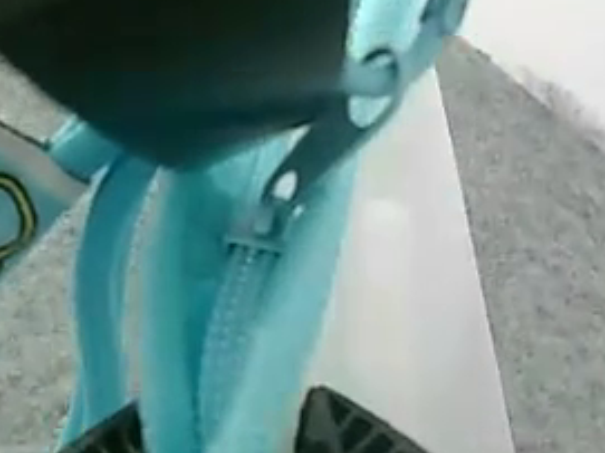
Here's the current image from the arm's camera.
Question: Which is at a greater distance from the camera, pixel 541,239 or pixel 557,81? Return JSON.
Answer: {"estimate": "pixel 557,81"}

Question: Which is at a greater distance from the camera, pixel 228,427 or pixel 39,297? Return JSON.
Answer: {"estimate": "pixel 39,297"}

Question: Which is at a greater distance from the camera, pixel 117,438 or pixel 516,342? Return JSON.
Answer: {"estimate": "pixel 516,342"}

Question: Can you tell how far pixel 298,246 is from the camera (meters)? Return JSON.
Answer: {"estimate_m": 0.132}

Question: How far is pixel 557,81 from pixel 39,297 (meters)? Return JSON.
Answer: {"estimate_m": 0.262}

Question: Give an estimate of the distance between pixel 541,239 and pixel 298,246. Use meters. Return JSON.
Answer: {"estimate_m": 0.275}

